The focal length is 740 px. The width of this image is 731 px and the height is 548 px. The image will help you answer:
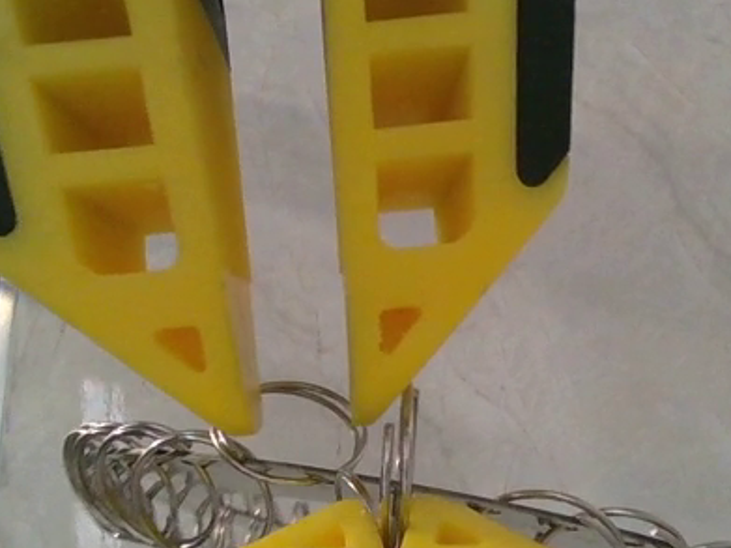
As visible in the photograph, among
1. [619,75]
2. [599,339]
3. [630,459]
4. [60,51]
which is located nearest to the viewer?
[60,51]

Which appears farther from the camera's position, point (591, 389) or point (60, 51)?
point (591, 389)

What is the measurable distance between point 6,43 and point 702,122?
1.383 ft

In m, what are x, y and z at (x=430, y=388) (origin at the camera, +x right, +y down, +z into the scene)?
(0.031, 0.054, 0.346)

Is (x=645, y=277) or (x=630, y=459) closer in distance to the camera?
(x=630, y=459)

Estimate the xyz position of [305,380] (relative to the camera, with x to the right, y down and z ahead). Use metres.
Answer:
(-0.028, 0.051, 0.351)

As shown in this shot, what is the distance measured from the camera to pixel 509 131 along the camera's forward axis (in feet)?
0.26

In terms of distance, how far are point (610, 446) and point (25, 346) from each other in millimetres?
283

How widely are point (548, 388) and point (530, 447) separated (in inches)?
1.20

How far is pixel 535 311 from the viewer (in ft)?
1.19

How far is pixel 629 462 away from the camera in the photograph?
12.82 inches

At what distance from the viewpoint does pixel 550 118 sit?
7.8 centimetres

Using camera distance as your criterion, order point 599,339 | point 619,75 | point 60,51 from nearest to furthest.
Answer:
point 60,51 < point 599,339 < point 619,75

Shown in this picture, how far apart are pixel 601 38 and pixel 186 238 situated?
0.43 metres

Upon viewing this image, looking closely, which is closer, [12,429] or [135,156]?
[135,156]

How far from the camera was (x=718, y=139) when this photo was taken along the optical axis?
41.3cm

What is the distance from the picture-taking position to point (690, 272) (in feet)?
1.22

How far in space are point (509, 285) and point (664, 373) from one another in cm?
8.5

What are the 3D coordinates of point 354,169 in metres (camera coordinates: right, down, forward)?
(-0.001, -0.011, 0.078)

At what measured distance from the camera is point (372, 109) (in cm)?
8.2

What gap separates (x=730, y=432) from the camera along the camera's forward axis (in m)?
0.33

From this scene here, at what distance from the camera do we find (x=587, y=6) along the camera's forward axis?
469mm
